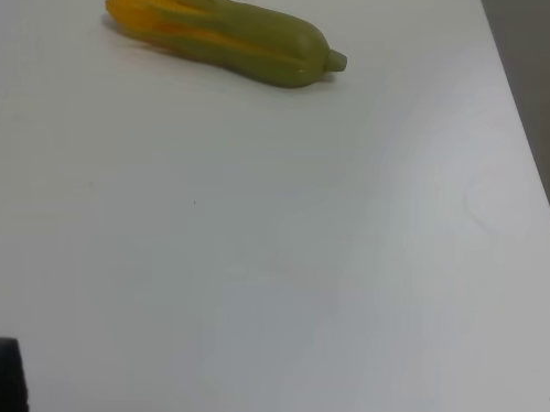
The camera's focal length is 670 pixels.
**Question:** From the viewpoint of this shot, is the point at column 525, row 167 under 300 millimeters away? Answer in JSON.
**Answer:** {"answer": false}

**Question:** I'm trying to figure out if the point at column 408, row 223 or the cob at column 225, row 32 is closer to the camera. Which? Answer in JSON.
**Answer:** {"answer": "point at column 408, row 223"}

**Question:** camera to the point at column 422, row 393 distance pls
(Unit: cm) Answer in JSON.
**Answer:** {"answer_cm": 36.1}

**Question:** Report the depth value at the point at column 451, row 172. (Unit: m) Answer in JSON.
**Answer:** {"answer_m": 0.467}

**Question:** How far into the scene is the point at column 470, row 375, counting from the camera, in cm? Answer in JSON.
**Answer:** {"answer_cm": 36.8}

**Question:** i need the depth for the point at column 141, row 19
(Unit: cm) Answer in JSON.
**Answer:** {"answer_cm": 54.1}

